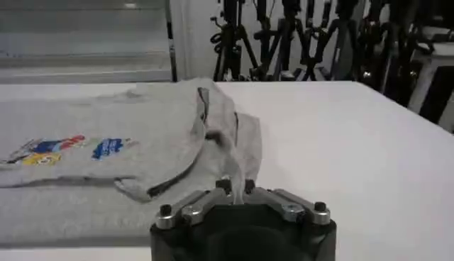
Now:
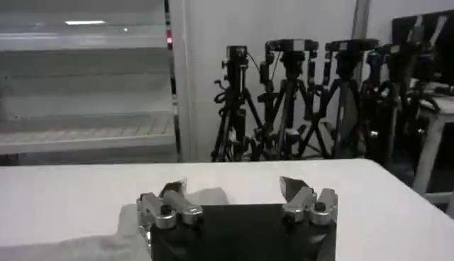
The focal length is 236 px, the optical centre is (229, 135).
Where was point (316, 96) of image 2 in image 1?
[313, 39]
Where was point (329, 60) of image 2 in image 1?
[329, 0]
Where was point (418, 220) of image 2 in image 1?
[388, 119]
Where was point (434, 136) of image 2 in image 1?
[424, 81]
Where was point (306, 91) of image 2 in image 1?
[304, 33]
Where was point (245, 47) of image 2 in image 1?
out of view
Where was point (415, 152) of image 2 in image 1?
[405, 97]
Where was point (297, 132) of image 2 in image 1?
[292, 75]
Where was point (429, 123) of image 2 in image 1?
[422, 69]
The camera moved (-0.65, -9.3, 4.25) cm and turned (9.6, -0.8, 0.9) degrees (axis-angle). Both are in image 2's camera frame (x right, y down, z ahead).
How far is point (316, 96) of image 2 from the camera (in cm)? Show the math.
Match in image 1: (313, 39)
Lens distortion: small
With the camera's turn undone = (313, 39) rotated by (-9.6, 0.8, -0.9) degrees = (311, 81)
Shift in y = 81 - 96 = -15 px
Pixels from centre = 81 - 135 = -54 px
Depth = (focal length * move down - pixels from centre * move ahead) / shift = (236 * (-9.3) - (-54) * 4.25) / (-15) = (-2194.8 - (-229.5)) / (-15) = -1965.3 / (-15) = 131.0 cm
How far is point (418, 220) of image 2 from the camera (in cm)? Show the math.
Match in image 1: (388, 119)
Lens distortion: small
With the camera's turn undone = (388, 119) rotated by (-9.6, 0.8, -0.9) degrees = (393, 156)
Shift in y = 156 - 220 = -64 px
Pixels from centre = 156 - 135 = 21 px
Depth = (focal length * move down - pixels from centre * move ahead) / shift = (236 * (-9.3) - 21 * 4.25) / (-64) = (-2194.8 - 89.25) / (-64) = -2284.05 / (-64) = 35.7 cm
